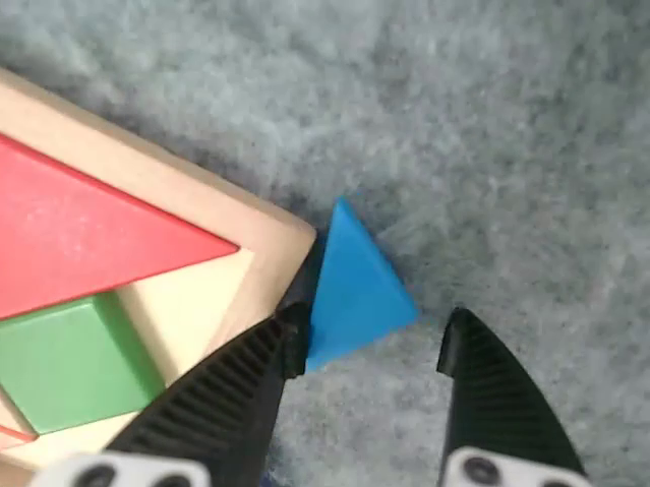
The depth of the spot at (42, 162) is 3.7 inches.
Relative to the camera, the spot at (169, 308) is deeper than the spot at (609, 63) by 1.1 inches.
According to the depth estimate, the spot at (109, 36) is 3.7 inches from the camera.
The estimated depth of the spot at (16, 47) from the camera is 3.7 inches.
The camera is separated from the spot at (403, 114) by 3.8 inches.
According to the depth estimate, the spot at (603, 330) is 4.5 inches from the camera.
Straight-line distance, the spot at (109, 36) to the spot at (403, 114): 2.4 inches.
